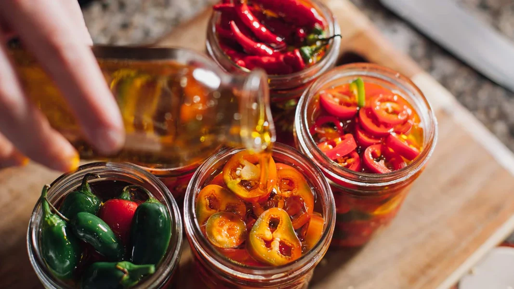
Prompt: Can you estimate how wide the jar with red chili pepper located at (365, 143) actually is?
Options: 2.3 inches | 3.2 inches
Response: 3.2 inches

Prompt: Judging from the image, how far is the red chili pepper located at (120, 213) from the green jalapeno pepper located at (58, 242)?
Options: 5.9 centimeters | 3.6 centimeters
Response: 3.6 centimeters

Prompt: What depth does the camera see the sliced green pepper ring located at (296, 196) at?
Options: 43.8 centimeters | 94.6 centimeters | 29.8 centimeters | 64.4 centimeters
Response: 43.8 centimeters

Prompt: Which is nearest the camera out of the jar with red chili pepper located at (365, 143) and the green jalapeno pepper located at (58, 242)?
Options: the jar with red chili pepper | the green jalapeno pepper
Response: the green jalapeno pepper

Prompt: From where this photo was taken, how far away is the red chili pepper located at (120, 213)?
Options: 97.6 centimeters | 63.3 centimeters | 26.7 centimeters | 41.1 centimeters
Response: 41.1 centimeters

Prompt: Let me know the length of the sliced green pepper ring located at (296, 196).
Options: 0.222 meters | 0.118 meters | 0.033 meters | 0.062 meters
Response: 0.033 meters

